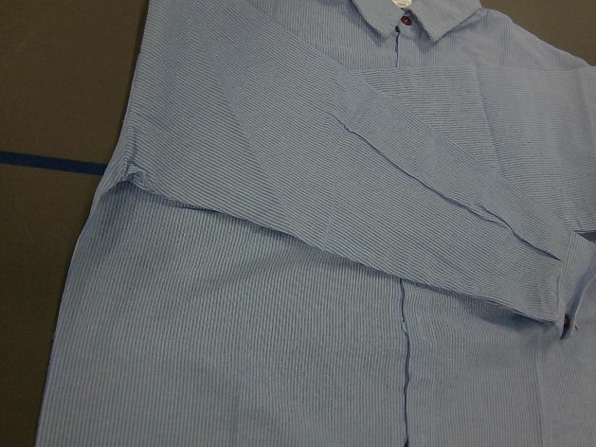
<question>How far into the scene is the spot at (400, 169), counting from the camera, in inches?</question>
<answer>16.4 in</answer>
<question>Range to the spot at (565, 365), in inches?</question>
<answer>15.8 in</answer>
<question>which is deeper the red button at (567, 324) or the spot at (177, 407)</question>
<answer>the red button at (567, 324)</answer>
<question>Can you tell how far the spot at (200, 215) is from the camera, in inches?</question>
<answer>13.9 in</answer>
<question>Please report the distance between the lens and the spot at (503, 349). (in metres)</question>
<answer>0.390 m</answer>
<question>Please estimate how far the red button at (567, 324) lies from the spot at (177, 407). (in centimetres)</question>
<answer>35.4 cm</answer>
